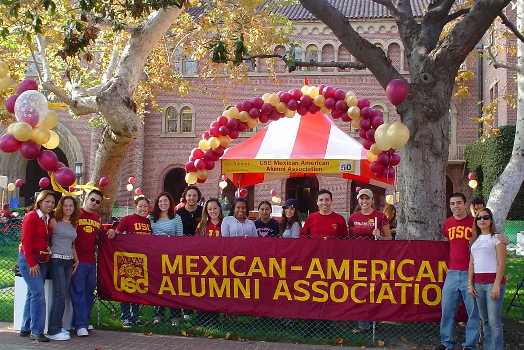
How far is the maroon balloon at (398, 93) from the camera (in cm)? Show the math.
Edge pixels: (396, 78), (396, 105)
True size ≈ 33.5 cm
Size in pixels = 105 - 78 = 27 px
Focal length ≈ 500 px
Distance = focal length * true size / size in pixels = 500 * 33.5 / 27 = 620.4 cm
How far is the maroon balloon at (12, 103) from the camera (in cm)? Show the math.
Edge pixels: (14, 94), (10, 113)
True size ≈ 23.3 cm
Size in pixels = sqrt((14 - 10)^2 + (113 - 94)^2) = 19 px
Distance = focal length * true size / size in pixels = 500 * 23.3 / 19 = 613.2 cm
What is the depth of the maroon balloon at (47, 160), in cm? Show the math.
Edge pixels: (48, 149), (48, 171)
True size ≈ 25.3 cm
Size in pixels = 171 - 149 = 22 px
Distance = focal length * true size / size in pixels = 500 * 25.3 / 22 = 575.0 cm
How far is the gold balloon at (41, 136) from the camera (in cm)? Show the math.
Edge pixels: (31, 135), (50, 135)
True size ≈ 22.4 cm
Size in pixels = 50 - 31 = 19 px
Distance = focal length * true size / size in pixels = 500 * 22.4 / 19 = 589.5 cm
